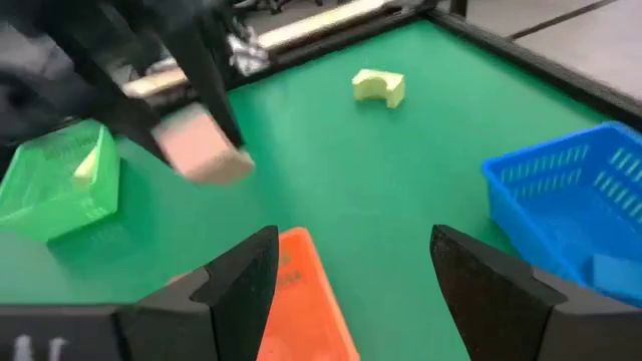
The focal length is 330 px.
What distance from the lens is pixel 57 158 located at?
43.3cm

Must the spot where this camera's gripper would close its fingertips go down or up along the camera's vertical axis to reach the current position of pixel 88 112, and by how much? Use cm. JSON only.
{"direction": "up", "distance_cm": 5.5}

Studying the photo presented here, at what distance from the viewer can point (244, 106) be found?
48.5cm

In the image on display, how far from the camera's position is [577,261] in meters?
0.24

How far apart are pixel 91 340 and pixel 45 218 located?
40.8 centimetres

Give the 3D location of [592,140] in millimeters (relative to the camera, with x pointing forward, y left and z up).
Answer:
(251, -211, 32)

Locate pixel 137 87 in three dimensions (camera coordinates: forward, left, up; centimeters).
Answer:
(57.9, 33.1, 17.0)

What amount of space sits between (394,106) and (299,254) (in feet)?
0.79

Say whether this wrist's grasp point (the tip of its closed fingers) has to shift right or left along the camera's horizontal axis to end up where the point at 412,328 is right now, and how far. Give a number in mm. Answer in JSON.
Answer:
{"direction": "right", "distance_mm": 55}

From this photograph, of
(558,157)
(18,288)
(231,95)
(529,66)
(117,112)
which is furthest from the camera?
(231,95)

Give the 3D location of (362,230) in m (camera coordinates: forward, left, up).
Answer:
(0.298, -0.037, -0.044)

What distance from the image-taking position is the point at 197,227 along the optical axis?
13.47 inches

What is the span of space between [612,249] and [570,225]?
30 millimetres

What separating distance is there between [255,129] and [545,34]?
2.25 metres

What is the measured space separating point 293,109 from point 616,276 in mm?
373

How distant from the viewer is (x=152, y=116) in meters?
0.19

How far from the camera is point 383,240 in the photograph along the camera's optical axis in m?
0.29

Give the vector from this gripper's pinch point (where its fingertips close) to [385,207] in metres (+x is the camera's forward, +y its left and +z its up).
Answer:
(0.201, -0.050, -0.005)

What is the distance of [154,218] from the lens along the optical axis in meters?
0.36

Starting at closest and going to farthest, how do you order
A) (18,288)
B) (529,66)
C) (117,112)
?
(117,112) < (18,288) < (529,66)

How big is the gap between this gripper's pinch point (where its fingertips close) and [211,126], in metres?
0.11

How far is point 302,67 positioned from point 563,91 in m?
0.36

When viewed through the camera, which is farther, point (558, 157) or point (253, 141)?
point (253, 141)

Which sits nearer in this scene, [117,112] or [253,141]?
[117,112]

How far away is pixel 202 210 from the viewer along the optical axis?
14.05 inches

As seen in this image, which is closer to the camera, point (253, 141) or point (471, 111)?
point (471, 111)

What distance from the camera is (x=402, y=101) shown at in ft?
1.36
